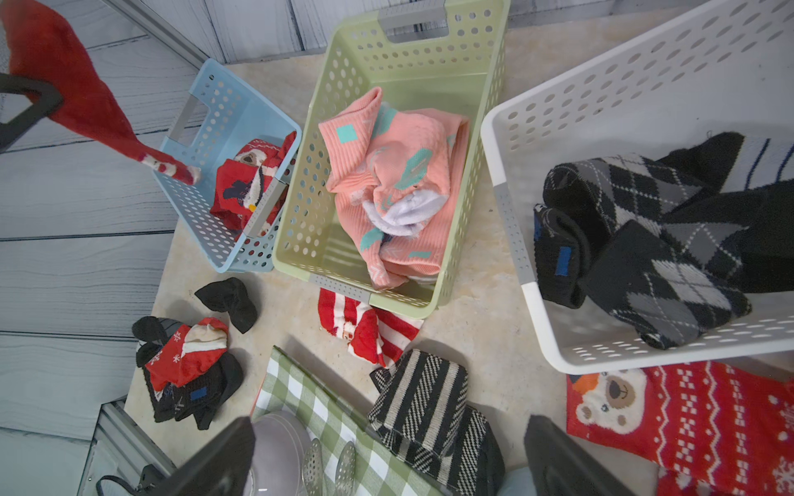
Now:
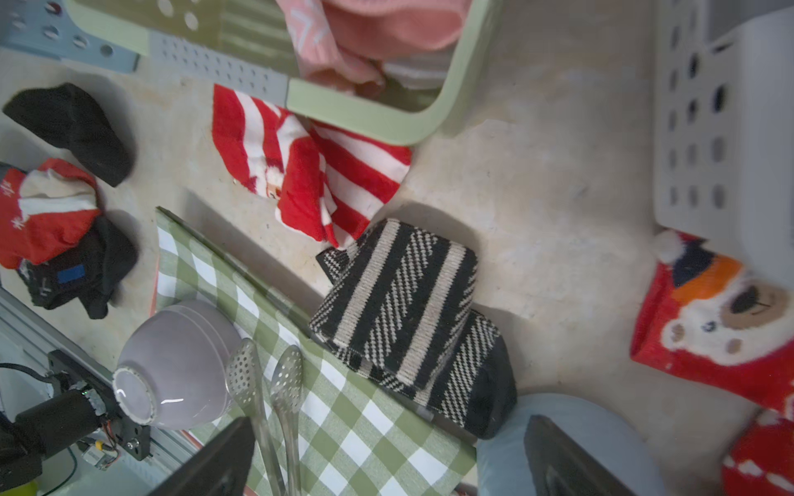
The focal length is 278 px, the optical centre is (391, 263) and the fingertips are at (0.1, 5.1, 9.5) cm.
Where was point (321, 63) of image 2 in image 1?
[383, 285]
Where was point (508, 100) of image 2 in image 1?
[471, 287]
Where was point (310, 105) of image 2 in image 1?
[377, 304]
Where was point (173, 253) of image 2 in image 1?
[274, 375]
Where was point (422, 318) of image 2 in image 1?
[435, 408]
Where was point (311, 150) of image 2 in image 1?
[373, 315]
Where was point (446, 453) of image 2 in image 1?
out of view
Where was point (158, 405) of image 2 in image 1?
[254, 491]
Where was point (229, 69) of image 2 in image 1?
[340, 286]
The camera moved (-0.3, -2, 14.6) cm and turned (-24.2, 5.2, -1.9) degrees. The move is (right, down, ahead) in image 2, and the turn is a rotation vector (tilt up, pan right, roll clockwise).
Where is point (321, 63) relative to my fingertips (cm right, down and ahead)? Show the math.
Match in image 1: (383, 285)
Lens distortion: small, but non-square pixels can throw off triangulation
Depth by eye ≈ 11.7 cm
Right of the camera ≈ -3.0 cm
Down from the camera ≈ -7.9 cm
Offset = (right, down, depth) − fingertips = (-3.0, -7.9, 11.7) − (0.1, 5.1, 9.5) = (-3.1, -13.0, 2.2) cm
Between the fingers? no
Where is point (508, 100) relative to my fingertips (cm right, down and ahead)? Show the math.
Match in image 1: (471, 287)
Lens distortion: small, but non-square pixels can throw off triangulation
Depth by eye ≈ 15.5 cm
Right of the camera ≈ 6.5 cm
Down from the camera ≈ -8.5 cm
Offset = (right, down, depth) − fingertips = (6.5, -8.5, 15.5) − (0.1, 5.1, 9.5) = (6.4, -13.6, 6.0) cm
Between the fingers? no
